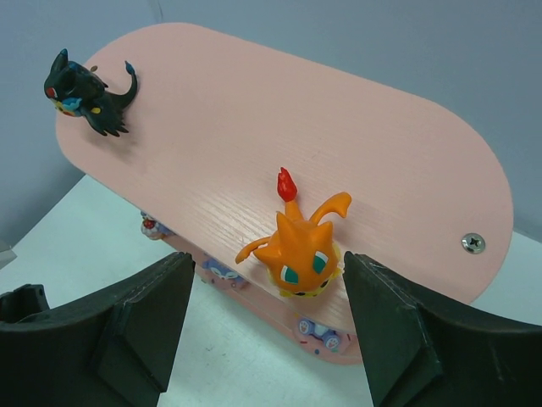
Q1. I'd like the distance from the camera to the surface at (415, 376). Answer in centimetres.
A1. 8.0

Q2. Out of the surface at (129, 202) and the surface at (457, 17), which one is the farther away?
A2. surface at (457, 17)

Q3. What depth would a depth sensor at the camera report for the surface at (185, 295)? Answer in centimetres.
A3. 13.3

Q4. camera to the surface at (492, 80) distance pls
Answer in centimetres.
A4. 38.5

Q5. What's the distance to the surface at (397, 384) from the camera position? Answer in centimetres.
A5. 8.9

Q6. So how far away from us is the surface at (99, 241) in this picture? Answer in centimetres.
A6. 65.6

